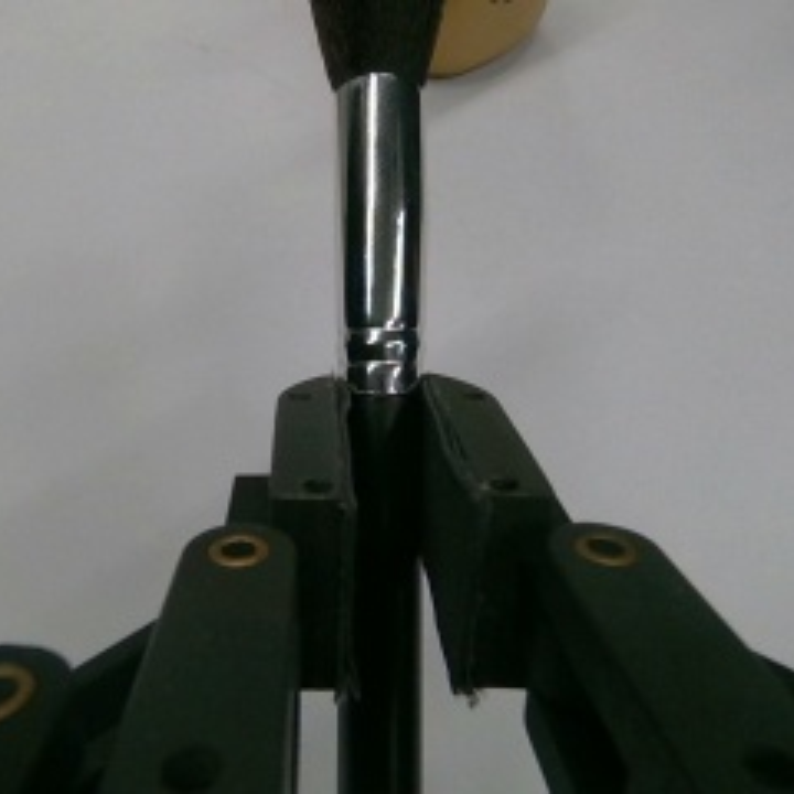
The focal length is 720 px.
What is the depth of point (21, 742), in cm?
5.2
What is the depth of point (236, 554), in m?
0.07
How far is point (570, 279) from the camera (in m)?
0.23
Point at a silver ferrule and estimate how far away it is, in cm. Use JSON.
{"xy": [378, 100], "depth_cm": 8.7}
